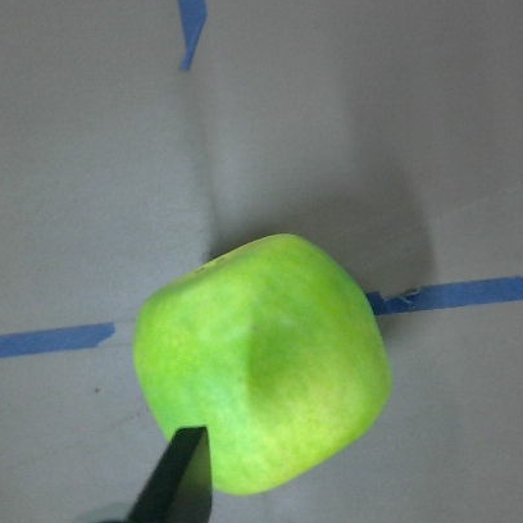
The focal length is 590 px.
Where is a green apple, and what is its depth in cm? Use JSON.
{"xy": [259, 346], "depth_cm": 17.1}
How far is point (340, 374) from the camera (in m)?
0.176
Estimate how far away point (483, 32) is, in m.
0.213
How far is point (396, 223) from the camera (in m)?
0.228
